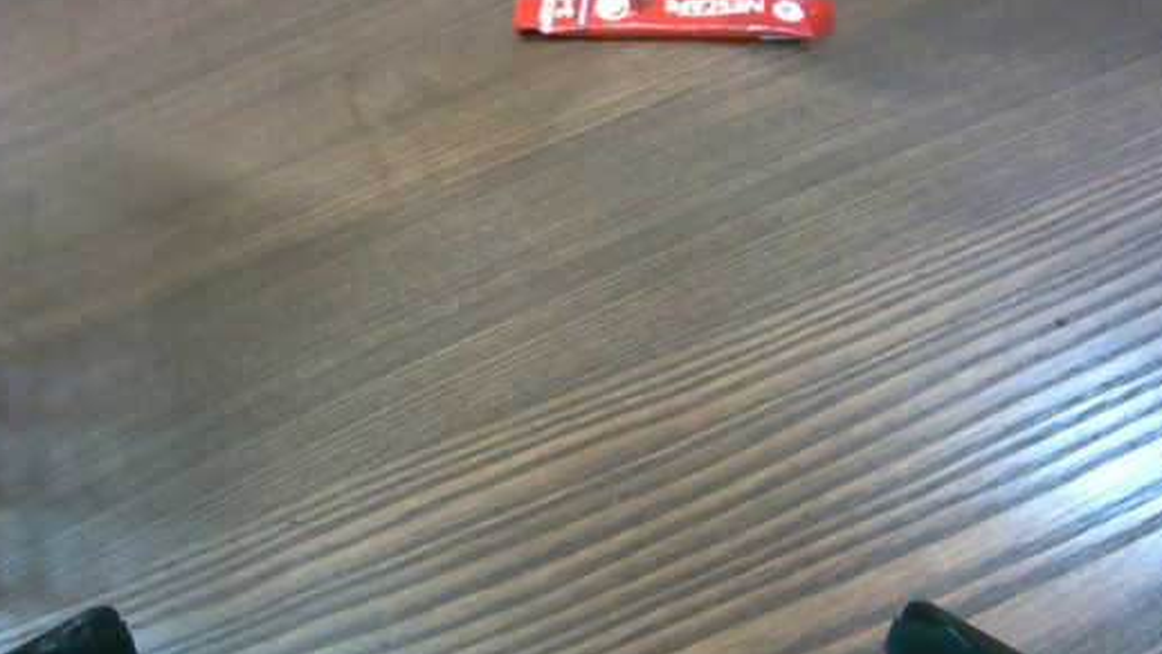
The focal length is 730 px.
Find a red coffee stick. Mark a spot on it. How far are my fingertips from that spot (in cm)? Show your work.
Where the fingertips would meet: at (507, 646), depth: about 9.5 cm
Red coffee stick: at (724, 16), depth: about 35.1 cm
Forward = object depth - fingertip depth = 35.1 - 9.5 = 25.6 cm
Right of the fingertips: about 10.3 cm
Down from the fingertips: about -21.4 cm
Straight-line distance = sqrt(forward^2 + right^2 + down^2) = sqrt(25.6^2 + 10.3^2 + (-21.4)^2) = 34.9 cm
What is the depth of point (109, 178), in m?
0.355
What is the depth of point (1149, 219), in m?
0.274
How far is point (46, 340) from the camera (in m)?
0.307
